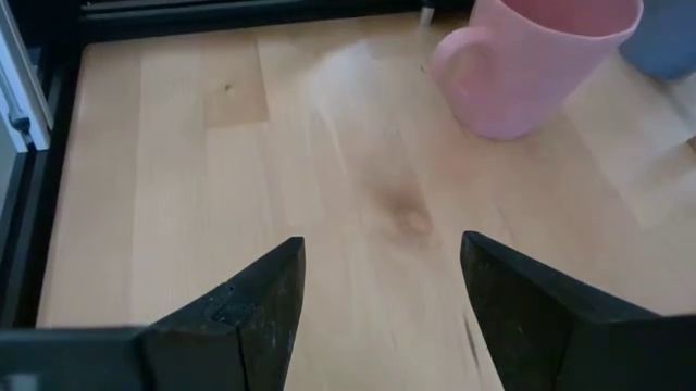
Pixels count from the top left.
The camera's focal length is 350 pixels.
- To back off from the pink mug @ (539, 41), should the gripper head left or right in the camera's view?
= left
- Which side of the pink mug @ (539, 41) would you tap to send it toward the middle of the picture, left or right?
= right
